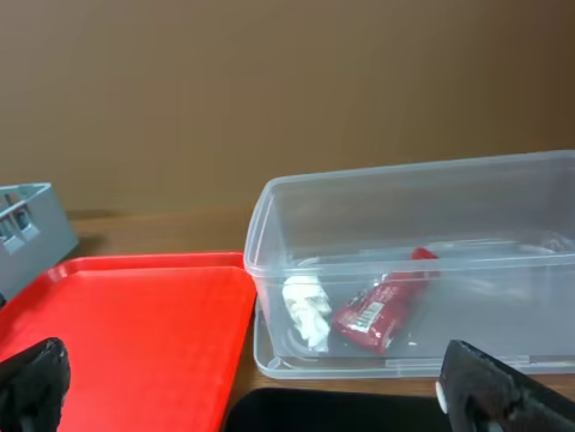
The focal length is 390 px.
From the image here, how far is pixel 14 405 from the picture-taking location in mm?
70

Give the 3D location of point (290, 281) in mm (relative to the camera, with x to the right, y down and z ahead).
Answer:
(1, 47, 284)

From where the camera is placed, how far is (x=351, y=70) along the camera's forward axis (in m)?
0.539

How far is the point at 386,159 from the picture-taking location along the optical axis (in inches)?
23.36

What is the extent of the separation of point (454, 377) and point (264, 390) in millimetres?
187

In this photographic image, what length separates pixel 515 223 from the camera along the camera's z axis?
0.436 metres

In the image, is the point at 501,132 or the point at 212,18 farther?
the point at 501,132

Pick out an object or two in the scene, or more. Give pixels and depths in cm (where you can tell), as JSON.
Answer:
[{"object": "clear tub", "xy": [439, 171]}, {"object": "red wrapper", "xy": [385, 305], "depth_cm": 28.7}, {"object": "white napkin", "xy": [306, 311], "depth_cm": 30.3}]

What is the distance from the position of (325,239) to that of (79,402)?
292mm

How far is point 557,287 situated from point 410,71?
36.2cm

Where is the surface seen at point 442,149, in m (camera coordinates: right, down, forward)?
(0.223, -0.097, 0.583)

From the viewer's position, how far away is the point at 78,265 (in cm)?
50.0

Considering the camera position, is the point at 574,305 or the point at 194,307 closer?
the point at 574,305

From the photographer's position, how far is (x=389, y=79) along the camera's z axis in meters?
0.542

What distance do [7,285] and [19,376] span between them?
0.512 m

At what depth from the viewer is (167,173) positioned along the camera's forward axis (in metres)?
0.622

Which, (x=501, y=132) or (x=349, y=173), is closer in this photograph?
(x=349, y=173)

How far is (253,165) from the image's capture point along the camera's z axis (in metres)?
0.608
